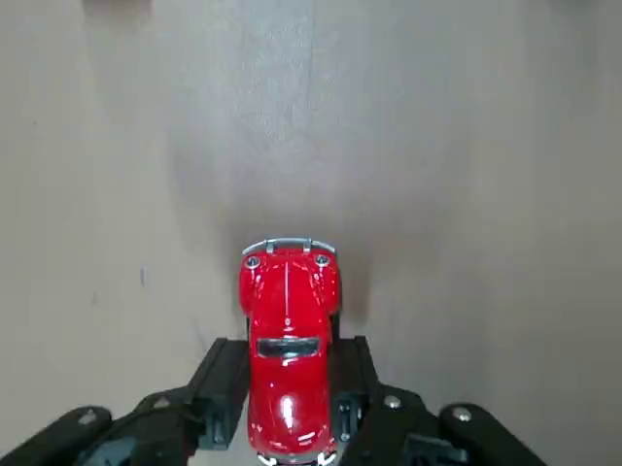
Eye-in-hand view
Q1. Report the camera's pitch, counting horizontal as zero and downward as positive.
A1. around 82 degrees

